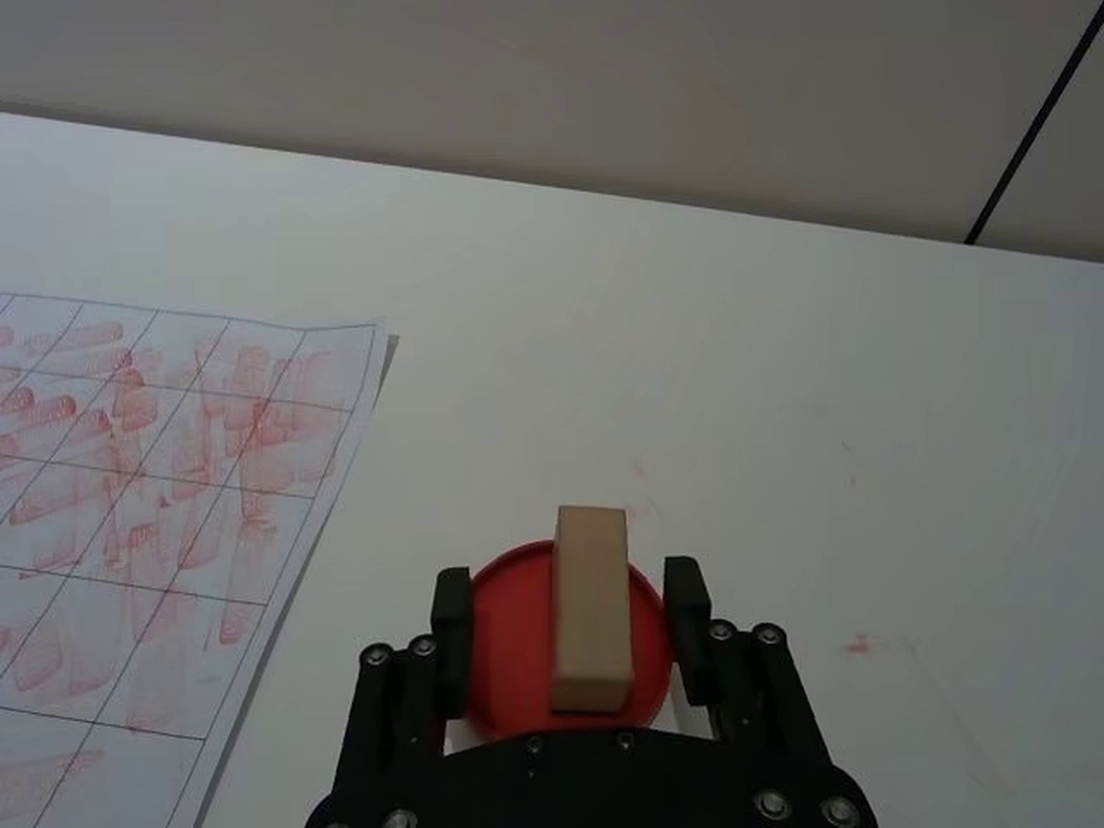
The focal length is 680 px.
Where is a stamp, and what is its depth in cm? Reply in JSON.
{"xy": [590, 608], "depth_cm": 15.9}
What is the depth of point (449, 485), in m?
0.24
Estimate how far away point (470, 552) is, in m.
0.23
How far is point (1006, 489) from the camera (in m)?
0.24
